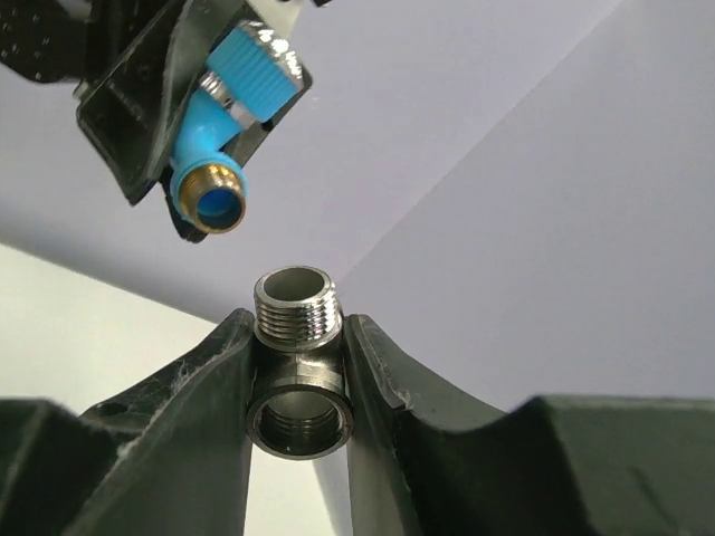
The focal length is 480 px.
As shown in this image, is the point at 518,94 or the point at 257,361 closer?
the point at 257,361

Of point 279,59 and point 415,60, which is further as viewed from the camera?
point 415,60

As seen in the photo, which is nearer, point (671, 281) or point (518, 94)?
point (671, 281)

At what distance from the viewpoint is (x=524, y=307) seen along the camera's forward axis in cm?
78.6

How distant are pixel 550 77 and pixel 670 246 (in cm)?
40.0

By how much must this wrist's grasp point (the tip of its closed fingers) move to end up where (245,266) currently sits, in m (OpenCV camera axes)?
(-0.211, -0.021, 0.812)

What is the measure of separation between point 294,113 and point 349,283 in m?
0.412

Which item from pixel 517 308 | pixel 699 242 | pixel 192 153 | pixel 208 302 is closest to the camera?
pixel 192 153

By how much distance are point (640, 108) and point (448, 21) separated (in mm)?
325

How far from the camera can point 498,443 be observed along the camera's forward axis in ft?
0.142

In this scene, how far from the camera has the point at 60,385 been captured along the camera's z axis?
596 mm

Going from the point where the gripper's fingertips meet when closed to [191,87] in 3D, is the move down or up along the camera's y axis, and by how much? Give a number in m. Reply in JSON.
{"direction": "up", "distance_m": 0.095}

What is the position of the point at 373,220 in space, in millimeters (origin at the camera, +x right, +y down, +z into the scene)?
(31, -98, 1006)

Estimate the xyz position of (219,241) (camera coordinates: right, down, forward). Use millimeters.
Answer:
(-263, -50, 896)

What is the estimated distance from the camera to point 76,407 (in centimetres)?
59.3

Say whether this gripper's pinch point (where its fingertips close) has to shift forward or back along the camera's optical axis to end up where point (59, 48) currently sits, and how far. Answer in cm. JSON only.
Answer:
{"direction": "forward", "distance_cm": 13.4}

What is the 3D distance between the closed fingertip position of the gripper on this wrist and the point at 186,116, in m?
0.108

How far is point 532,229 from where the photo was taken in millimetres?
829

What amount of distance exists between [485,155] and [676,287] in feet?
1.343

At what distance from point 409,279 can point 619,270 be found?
1.186 ft

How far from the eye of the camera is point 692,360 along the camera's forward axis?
626mm

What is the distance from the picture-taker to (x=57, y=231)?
0.754 metres

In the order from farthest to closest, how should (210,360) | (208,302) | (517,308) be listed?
1. (208,302)
2. (517,308)
3. (210,360)

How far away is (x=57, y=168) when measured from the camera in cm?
68.7

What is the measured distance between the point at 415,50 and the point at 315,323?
30.39 inches

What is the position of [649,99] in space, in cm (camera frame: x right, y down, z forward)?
(44.4, -25.8, 78.0)

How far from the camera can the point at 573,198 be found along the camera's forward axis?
2.626 ft
